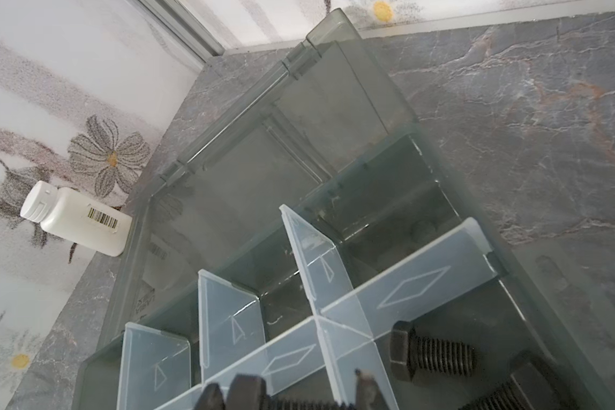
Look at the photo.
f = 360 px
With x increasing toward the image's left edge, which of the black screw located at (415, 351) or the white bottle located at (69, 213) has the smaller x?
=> the black screw
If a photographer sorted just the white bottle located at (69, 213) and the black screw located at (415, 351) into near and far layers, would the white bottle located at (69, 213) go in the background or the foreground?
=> the background
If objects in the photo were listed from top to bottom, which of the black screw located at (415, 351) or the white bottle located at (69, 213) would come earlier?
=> the white bottle
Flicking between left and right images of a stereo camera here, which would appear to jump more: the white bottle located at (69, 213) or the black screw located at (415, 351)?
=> the black screw
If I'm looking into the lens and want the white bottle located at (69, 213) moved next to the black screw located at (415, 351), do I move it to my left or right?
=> left
